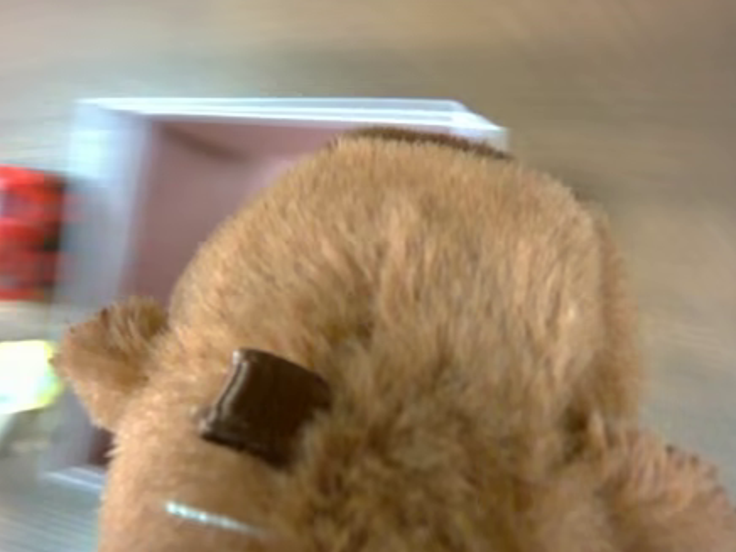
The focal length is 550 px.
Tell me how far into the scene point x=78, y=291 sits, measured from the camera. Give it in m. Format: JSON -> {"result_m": 0.372}
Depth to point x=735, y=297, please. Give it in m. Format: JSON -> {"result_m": 0.277}
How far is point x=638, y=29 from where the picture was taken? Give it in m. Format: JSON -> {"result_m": 0.296}
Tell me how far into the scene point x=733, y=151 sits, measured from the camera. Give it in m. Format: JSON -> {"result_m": 0.281}
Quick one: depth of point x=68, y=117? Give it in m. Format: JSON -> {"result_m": 0.384}
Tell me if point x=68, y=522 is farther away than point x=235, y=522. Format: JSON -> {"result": true}
